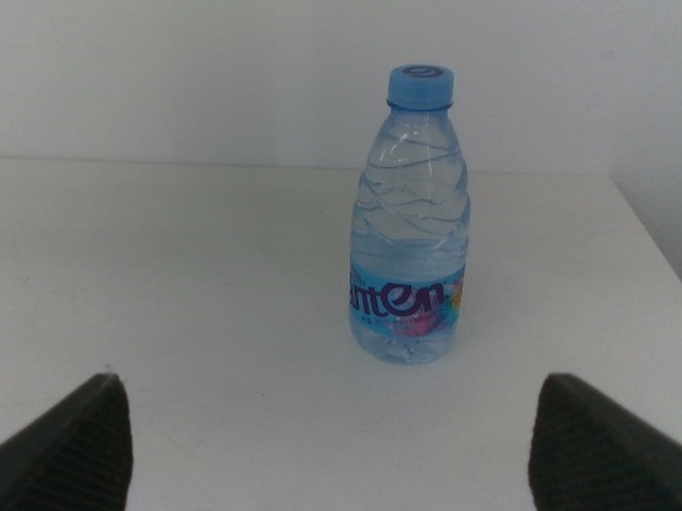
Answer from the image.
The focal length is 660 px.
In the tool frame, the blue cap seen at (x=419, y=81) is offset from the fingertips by 2.0 inches to the right, 1.5 inches up and 8.7 inches forward.
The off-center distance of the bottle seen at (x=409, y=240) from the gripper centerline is 2.1 inches to the right.
